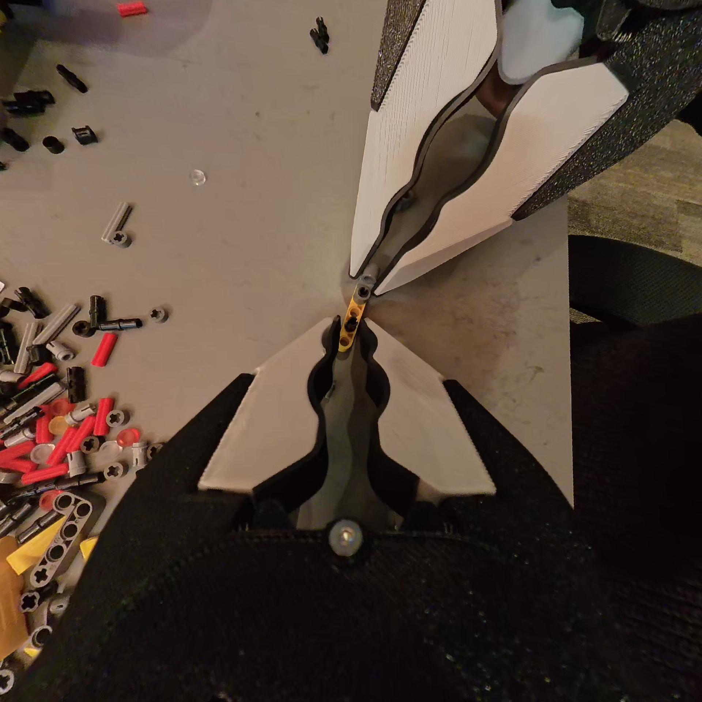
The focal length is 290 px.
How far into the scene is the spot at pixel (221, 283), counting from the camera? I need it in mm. Depth: 152 millimetres.
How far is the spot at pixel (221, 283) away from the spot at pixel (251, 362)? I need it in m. Approximately 0.045 metres.
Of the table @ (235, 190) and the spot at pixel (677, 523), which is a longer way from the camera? The table @ (235, 190) is further away.
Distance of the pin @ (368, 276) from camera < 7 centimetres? Nope
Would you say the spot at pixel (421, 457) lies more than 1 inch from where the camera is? Yep
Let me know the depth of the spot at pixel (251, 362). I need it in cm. I'd estimate 14.5 centimetres.
